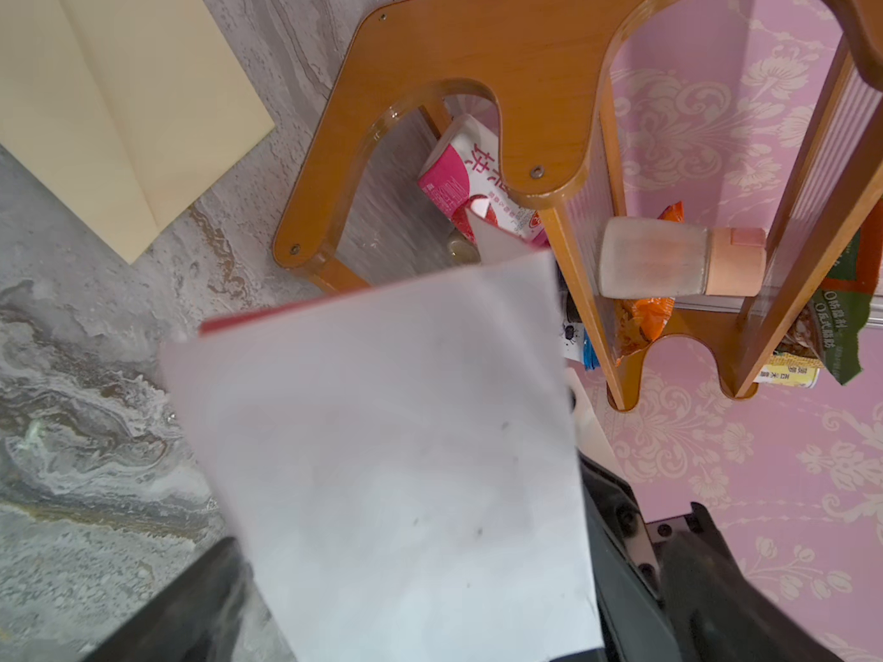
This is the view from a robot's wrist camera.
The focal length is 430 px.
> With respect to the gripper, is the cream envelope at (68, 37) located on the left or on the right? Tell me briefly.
Hmm, left.
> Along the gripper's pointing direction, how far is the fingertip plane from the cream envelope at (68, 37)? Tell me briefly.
12.7 cm in the pointing direction.
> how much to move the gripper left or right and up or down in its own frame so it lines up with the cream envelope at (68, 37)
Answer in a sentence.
Shift 14.7 cm left and 10.1 cm up.
